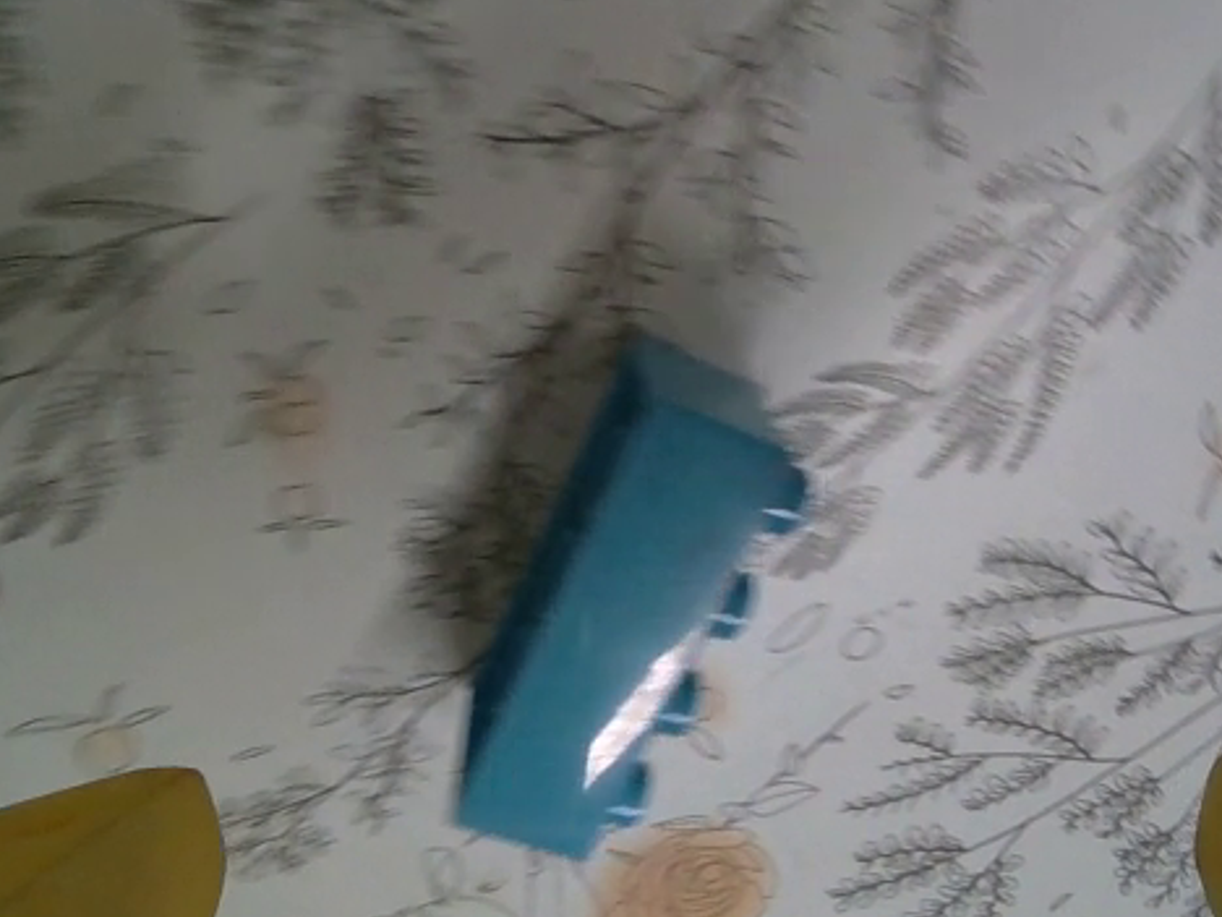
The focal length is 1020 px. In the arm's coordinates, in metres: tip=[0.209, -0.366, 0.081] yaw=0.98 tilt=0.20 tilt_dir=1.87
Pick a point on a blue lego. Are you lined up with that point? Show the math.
Blue lego: at (682, 474)
Where the gripper would land: (669, 637)
Error right in the picture ≈ 0.001 m
Error up in the picture ≈ 0.021 m
Picture right, in the arm's axes = (cos(yaw), sin(yaw)) = (cos(0.98), sin(0.98)) = (0.557, 0.830)
Picture up, in the arm's axes = (-sin(yaw), cos(yaw)) = (-0.830, 0.557)
Move = error right × picture right + error up × picture up = 0.001 × (0.557, 0.830) + 0.021 × (-0.830, 0.557) = (-0.017, 0.013) m
Goal = tip + move = (0.209, -0.366) + (-0.017, 0.013) = (0.192, -0.353) m
Distance to move = √((-0.017)² + 0.013²) = 0.021 m
Lined up (within 0.02 m)? 0.021 ≥ 0.02, so no
